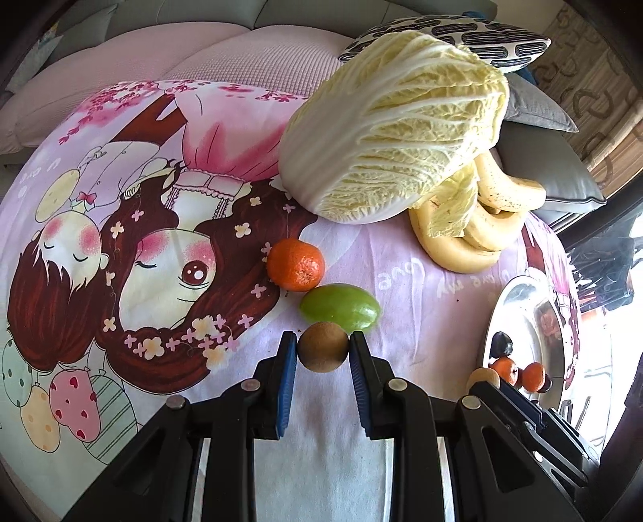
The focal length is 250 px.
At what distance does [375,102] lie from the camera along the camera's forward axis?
96 mm

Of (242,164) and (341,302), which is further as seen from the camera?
(242,164)

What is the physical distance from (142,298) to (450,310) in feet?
0.879

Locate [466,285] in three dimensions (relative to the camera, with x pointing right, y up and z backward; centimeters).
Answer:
(15.9, -1.0, -23.4)

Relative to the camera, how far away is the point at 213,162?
0.200m

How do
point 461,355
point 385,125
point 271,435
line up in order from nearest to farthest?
point 271,435, point 385,125, point 461,355

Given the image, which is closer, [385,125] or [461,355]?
[385,125]

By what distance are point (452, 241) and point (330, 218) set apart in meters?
0.117

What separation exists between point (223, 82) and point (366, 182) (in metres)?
0.313

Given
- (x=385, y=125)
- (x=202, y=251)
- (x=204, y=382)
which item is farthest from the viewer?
(x=202, y=251)

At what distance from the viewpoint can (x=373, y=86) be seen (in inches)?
3.56

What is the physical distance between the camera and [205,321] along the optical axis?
0.157 meters

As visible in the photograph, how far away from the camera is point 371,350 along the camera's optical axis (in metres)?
0.180

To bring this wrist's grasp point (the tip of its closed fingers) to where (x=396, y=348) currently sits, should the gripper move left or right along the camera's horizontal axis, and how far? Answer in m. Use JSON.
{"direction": "right", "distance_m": 0.062}

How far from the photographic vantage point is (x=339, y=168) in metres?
0.135

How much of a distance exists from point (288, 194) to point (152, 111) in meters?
0.225

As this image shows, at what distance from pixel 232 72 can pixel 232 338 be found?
41.1cm

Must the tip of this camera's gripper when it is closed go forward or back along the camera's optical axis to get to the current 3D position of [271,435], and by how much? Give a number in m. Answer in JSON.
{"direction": "back", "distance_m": 0.063}

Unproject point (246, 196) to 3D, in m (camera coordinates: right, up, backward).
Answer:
(-0.063, 0.068, -0.197)

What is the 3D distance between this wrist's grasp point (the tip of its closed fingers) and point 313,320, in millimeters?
31

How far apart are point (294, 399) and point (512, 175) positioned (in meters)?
0.561

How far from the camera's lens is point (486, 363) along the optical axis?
17.0 cm

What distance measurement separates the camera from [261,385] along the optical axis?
0.081 metres

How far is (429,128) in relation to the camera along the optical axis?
95 mm

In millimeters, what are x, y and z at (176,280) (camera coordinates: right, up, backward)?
(-106, -3, -159)

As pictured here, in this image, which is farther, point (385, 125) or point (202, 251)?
point (202, 251)

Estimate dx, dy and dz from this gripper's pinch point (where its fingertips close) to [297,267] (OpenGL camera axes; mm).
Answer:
(-14, 40, -28)
